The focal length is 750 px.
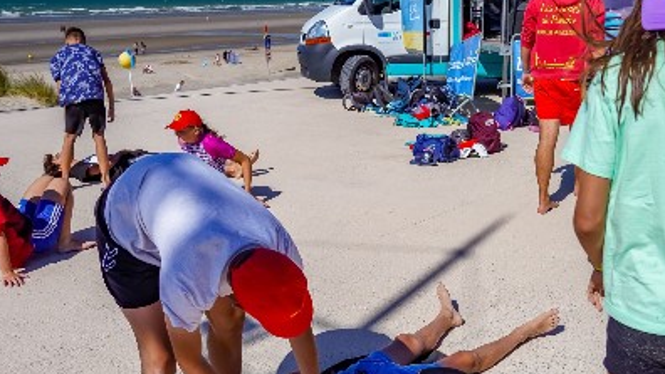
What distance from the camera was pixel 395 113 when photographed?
11.2m

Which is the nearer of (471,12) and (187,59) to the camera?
(471,12)

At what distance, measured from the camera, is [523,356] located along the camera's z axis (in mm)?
3843

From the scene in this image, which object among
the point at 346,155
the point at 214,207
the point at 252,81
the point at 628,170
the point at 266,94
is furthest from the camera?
the point at 252,81

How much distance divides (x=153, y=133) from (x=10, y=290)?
5.67 metres

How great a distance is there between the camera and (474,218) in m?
6.17

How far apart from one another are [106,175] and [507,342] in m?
5.04

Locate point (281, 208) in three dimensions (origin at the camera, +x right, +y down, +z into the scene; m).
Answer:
(-0.45, 0.19, 6.75)

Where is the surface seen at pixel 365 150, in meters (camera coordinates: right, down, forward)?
(0.40, -0.45, 9.01)

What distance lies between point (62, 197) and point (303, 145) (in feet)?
13.1

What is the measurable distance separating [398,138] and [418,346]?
19.8 ft

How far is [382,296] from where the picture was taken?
476cm

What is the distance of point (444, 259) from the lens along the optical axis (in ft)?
17.4

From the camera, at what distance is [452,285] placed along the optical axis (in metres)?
4.83

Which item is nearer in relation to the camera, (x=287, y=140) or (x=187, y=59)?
(x=287, y=140)

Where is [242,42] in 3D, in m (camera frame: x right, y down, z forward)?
(-3.62, -5.91, 31.09)

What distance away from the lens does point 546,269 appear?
4999 mm

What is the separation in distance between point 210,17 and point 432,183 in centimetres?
4877

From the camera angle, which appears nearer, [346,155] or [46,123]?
[346,155]

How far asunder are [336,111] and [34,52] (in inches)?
750

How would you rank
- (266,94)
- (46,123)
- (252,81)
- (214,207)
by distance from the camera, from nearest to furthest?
(214,207), (46,123), (266,94), (252,81)

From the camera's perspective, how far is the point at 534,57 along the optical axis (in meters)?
5.96

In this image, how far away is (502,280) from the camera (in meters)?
4.85
